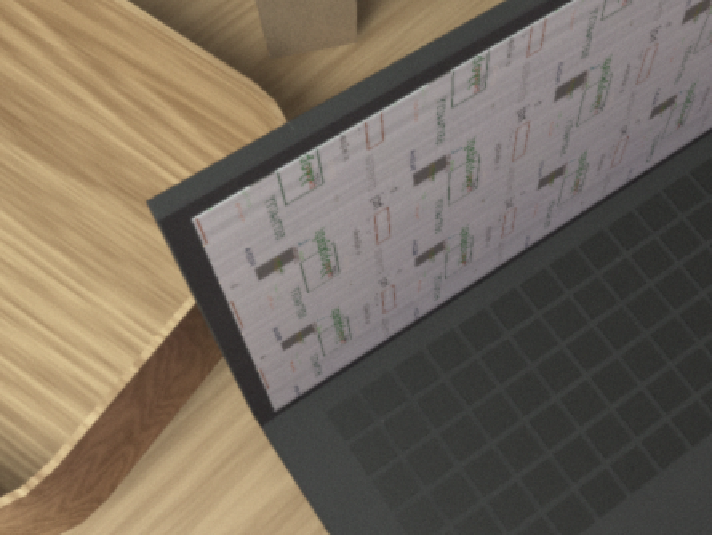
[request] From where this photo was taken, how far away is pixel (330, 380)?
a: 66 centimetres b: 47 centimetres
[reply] b
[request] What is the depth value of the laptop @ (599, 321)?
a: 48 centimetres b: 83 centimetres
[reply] a
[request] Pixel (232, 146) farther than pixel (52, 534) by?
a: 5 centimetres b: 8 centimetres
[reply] b
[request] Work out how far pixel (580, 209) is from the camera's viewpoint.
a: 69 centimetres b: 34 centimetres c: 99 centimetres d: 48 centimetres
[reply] d
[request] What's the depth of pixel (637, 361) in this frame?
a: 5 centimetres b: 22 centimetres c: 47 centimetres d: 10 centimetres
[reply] c
